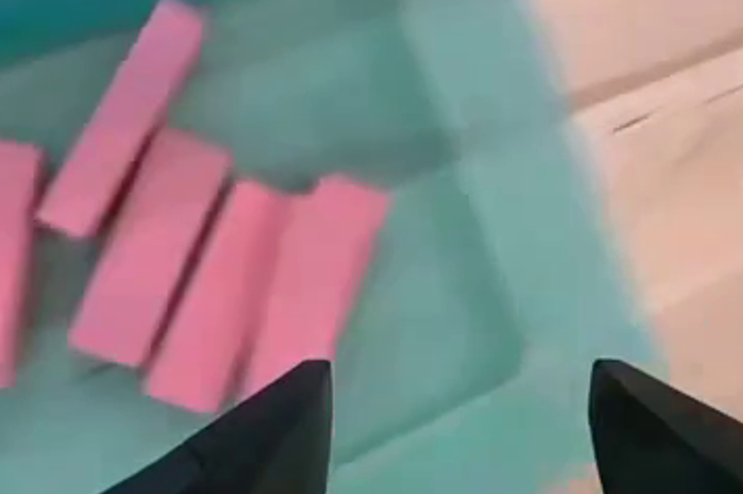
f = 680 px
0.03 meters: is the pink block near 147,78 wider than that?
no
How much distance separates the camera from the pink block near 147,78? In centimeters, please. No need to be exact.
approx. 20 centimeters
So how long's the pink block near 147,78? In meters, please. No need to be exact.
approx. 0.08 meters
